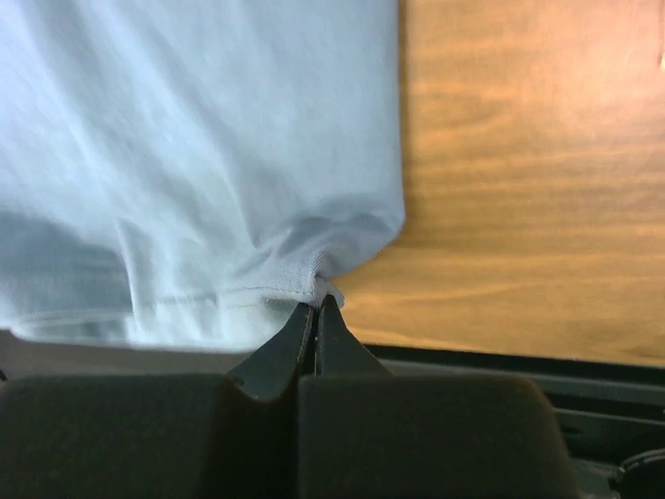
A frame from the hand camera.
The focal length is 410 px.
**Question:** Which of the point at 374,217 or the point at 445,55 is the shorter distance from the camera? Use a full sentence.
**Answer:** Comparing the point at 374,217 with the point at 445,55, the nearer to the camera is the point at 445,55.

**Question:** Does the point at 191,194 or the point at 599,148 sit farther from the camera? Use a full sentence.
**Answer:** Comparing the point at 191,194 with the point at 599,148, the object at greater depth is the point at 191,194.

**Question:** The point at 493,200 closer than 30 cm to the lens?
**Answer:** Yes.

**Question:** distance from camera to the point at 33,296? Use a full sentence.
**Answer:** The image puts the point at 33,296 at a depth of 19.9 cm.

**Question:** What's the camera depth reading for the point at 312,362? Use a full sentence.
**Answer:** The camera sees the point at 312,362 at a depth of 9.1 cm.

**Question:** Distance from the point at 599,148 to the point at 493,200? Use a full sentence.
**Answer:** The point at 493,200 and the point at 599,148 are 3.5 cm apart.

